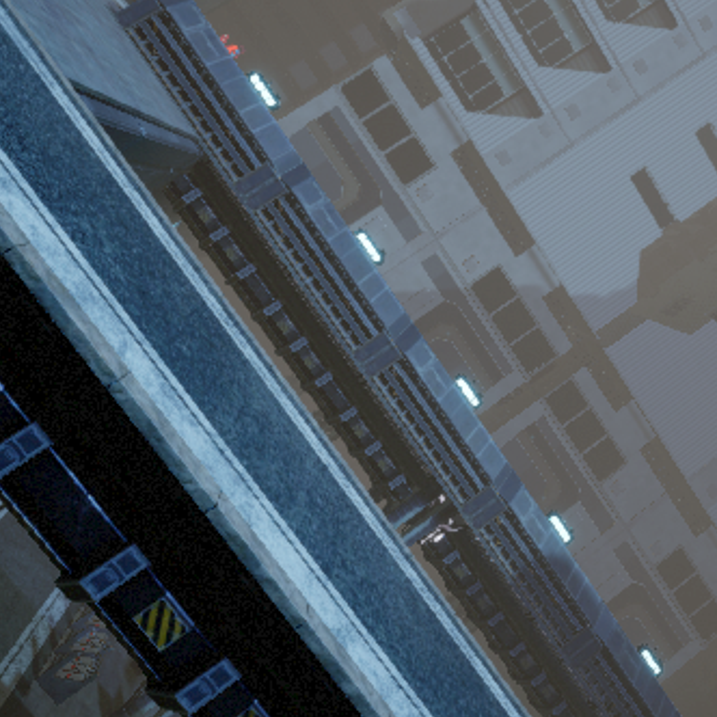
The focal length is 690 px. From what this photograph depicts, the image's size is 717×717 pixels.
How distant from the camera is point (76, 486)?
6.73 meters

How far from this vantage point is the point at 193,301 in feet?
29.8

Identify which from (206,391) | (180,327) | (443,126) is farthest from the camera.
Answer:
(443,126)

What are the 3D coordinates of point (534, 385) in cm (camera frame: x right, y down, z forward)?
(1329, 190, 5137)

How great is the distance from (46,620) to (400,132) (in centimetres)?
3251

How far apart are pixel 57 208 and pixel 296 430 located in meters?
4.32

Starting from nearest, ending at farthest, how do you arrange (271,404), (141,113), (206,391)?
(206,391)
(271,404)
(141,113)

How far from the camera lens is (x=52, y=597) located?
998 inches

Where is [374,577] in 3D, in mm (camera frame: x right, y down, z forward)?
(276, 2563, 9009)

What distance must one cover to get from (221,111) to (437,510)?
45.7 feet

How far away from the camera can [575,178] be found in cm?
4537

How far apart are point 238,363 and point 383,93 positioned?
3902cm

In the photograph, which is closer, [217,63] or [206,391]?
[206,391]

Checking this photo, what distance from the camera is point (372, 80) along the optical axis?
43.8 meters

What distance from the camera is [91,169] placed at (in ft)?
28.0

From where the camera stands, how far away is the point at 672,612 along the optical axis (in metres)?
53.0

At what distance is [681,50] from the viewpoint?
43.5 meters

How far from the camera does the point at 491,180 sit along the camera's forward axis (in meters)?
46.2

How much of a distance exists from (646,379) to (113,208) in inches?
1848

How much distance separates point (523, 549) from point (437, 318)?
2591 centimetres

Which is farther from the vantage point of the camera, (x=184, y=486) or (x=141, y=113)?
(x=141, y=113)

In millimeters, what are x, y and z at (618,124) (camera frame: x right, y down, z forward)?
(18251, -16421, 44561)

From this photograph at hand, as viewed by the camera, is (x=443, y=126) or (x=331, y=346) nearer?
(x=331, y=346)
